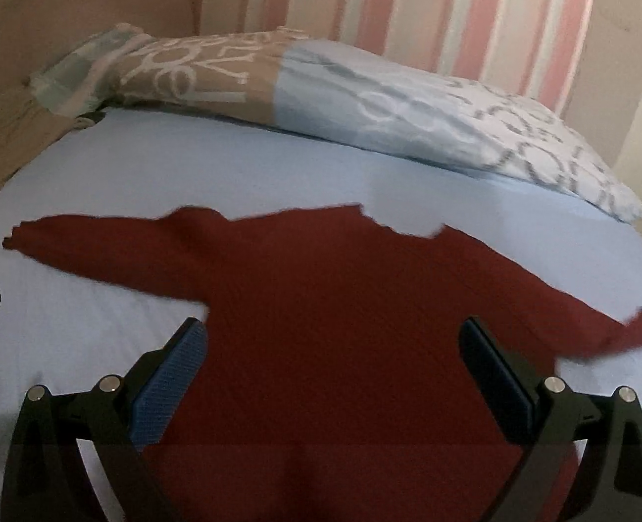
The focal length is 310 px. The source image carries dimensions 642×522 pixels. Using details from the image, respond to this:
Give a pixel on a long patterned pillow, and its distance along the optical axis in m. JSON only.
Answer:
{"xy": [330, 96], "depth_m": 0.605}

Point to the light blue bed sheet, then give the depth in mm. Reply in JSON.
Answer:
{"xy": [231, 166], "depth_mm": 520}

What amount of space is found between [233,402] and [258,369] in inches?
1.54

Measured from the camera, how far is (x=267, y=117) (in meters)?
0.640

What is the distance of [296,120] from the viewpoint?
63.3 cm

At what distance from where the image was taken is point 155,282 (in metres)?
0.309

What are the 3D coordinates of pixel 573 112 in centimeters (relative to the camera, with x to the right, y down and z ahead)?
(137.1, -76.5, 107.5)

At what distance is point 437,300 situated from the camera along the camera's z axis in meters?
0.344

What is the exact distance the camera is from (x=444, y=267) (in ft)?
1.266

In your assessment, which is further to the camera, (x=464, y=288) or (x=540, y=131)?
(x=540, y=131)

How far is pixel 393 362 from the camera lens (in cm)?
28.1

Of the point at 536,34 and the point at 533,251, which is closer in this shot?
the point at 533,251

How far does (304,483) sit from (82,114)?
3.309 ft

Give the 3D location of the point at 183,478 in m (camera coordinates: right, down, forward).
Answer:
(-0.106, 0.169, 0.174)

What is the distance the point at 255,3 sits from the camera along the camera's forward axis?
3.816 feet

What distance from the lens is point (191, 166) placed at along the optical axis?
503mm

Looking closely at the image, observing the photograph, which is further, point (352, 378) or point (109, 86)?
point (109, 86)

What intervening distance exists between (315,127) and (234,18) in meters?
1.265

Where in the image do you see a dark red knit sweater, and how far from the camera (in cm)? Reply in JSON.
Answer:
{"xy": [340, 314], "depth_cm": 31.4}

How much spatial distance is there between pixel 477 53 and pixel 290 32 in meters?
0.950
